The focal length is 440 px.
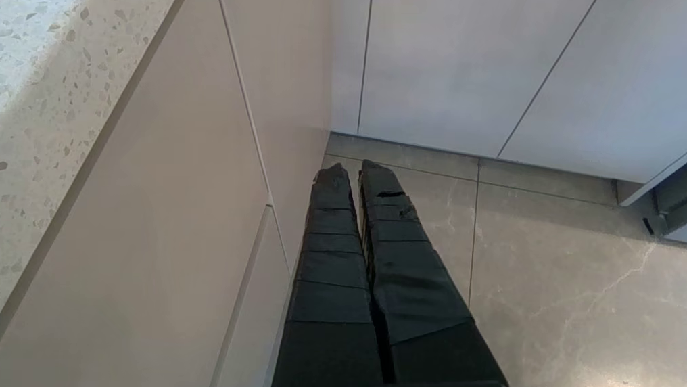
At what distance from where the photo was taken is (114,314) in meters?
0.224

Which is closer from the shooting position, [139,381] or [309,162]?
[139,381]

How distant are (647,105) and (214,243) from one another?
0.790 meters

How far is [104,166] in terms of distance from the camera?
0.628 ft

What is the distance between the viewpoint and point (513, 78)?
78.9 cm

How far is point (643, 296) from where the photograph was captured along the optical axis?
966 millimetres

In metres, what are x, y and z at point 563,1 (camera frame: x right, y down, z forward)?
(0.314, -0.275, 0.651)

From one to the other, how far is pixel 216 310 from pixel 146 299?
0.148m

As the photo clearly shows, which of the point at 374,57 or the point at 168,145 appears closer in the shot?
the point at 168,145

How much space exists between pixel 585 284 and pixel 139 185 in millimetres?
998

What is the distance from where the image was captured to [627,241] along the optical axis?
101.4cm

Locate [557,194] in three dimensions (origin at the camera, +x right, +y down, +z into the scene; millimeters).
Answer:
(496, 3, 1057)

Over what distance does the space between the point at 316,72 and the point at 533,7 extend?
33.4 cm

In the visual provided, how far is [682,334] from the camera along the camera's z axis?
0.935 m

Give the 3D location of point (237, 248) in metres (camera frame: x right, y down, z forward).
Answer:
(-0.107, 0.055, 0.431)

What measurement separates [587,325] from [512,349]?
16.7 centimetres

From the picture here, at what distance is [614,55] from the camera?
2.354 feet

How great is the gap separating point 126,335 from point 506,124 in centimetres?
81.9

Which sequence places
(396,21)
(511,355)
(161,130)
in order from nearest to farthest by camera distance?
(161,130) < (396,21) < (511,355)

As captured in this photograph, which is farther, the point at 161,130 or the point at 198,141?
the point at 198,141

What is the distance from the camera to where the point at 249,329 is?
57.0 cm

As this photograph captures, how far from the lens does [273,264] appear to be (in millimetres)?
643

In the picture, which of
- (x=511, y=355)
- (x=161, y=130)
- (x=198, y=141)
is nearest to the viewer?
(x=161, y=130)
